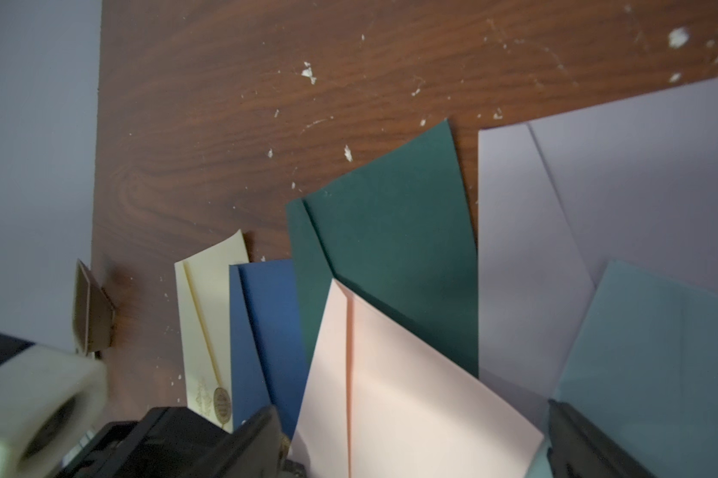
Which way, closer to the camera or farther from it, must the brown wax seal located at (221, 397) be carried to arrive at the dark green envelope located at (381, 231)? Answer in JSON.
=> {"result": "closer"}
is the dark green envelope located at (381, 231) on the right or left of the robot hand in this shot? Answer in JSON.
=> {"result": "left"}
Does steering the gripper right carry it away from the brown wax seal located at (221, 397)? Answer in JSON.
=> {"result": true}
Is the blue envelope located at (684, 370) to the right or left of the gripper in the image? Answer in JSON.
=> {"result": "right"}
